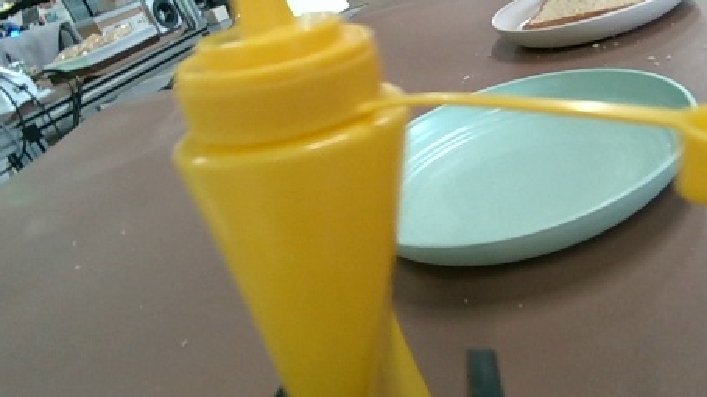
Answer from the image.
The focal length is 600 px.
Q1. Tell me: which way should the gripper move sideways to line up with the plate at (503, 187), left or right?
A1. right

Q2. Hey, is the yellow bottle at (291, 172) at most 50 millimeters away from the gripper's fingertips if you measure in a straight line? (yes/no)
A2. no

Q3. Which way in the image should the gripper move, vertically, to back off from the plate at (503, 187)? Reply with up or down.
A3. down

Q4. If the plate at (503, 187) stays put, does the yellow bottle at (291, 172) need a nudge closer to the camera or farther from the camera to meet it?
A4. farther

